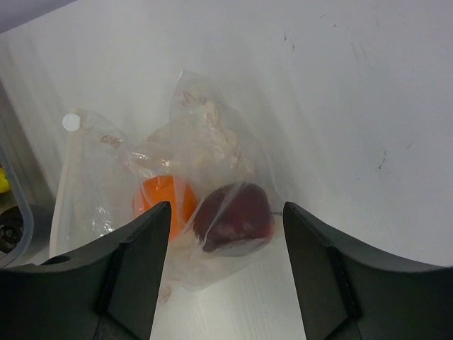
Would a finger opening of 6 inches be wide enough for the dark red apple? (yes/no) yes
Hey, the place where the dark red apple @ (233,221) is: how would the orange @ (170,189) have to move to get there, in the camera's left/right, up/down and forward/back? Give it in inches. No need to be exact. 3 to the right, 1 down and 1 back
